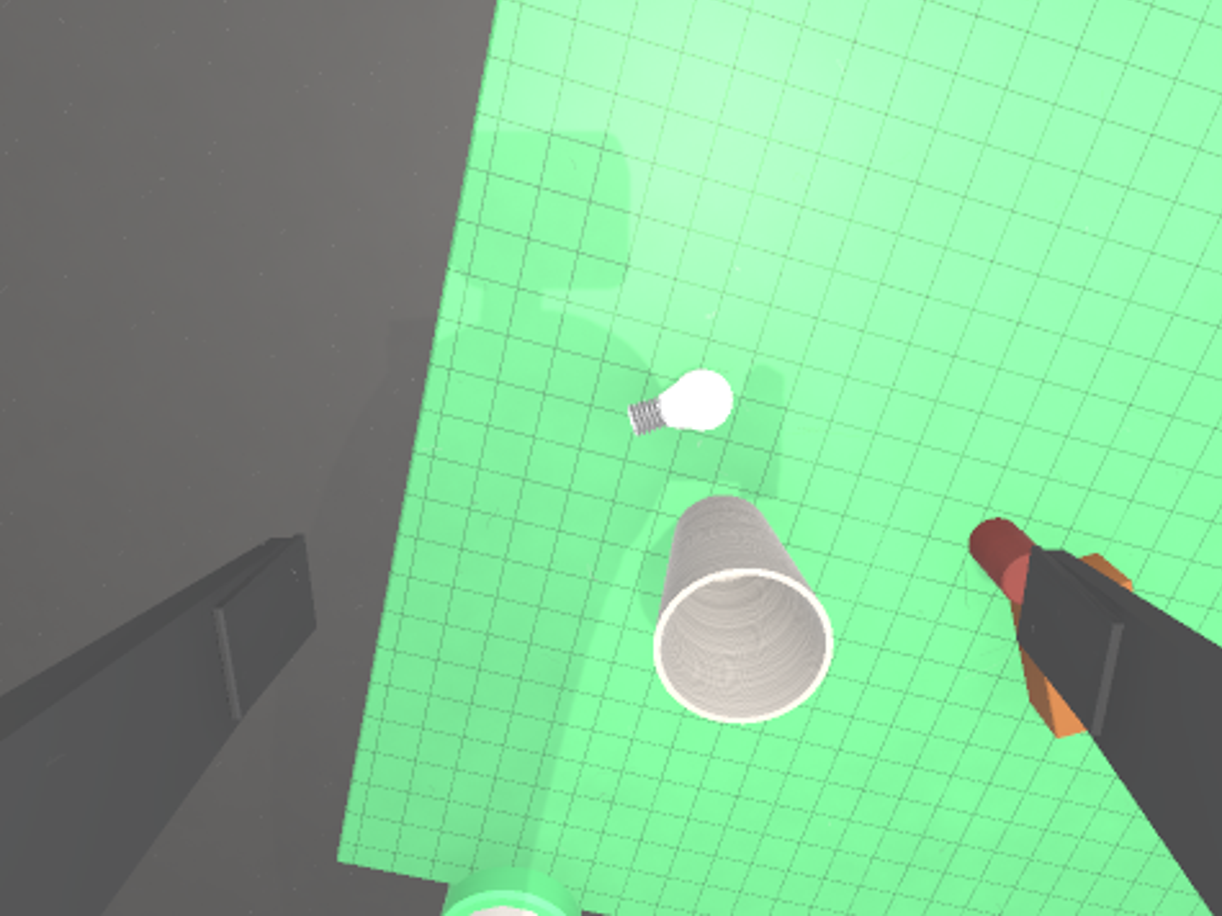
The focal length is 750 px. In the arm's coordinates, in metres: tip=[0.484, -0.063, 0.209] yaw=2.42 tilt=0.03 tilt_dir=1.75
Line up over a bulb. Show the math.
Bulb: at (685, 405)
Where the gripper would land: (656, 305)
Gap right in the image ≈ 0.014 m
Gap up in the image ≈ -0.043 m
Image right, in the arm's axes = (cos(yaw), sin(yaw)) = (cos(2.42), sin(2.42)) = (-0.751, 0.661)
Image up, in the arm's axes = (-sin(yaw), cos(yaw)) = (-0.661, -0.751)
Move = gap right × image right + gap up × image up = 0.014 × (-0.751, 0.661) + (-0.043) × (-0.661, -0.751) = (0.018, 0.042) m
Goal = tip + move = (0.484, -0.063) + (0.018, 0.042) = (0.502, -0.021) m
Distance to move = √(0.018² + 0.042²) = 0.046 m
Lined up already (within 0.02 m)? 0.046 ≥ 0.02, so no
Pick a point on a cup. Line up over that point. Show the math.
Cup: at (737, 621)
Where the gripper would land: (656, 305)
Gap right in the image ≈ 0.043 m
Gap up in the image ≈ -0.153 m
Image right, in the arm's axes = (cos(yaw), sin(yaw)) = (cos(2.42), sin(2.42)) = (-0.751, 0.661)
Image up, in the arm's axes = (-sin(yaw), cos(yaw)) = (-0.661, -0.751)
Move = gap right × image right + gap up × image up = 0.043 × (-0.751, 0.661) + (-0.153) × (-0.661, -0.751) = (0.069, 0.143) m
Goal = tip + move = (0.484, -0.063) + (0.069, 0.143) = (0.553, 0.080) m
Distance to move = √(0.069² + 0.143²) = 0.159 m
Lined up already (within 0.02 m)? 0.159 ≥ 0.02, so no
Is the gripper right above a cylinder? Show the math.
Cylinder: at (1002, 554)
Where the gripper would land: (656, 305)
Gap right in the image ≈ 0.174 m
Gap up in the image ≈ -0.117 m
Image right, in the arm's axes = (cos(yaw), sin(yaw)) = (cos(2.42), sin(2.42)) = (-0.751, 0.661)
Image up, in the arm's axes = (-sin(yaw), cos(yaw)) = (-0.661, -0.751)
Move = gap right × image right + gap up × image up = 0.174 × (-0.751, 0.661) + (-0.117) × (-0.661, -0.751) = (-0.053, 0.203) m
Goal = tip + move = (0.484, -0.063) + (-0.053, 0.203) = (0.431, 0.140) m
Distance to move = √((-0.053)² + 0.203²) = 0.210 m
Lined up (within 0.02 m)? 0.210 ≥ 0.02, so no
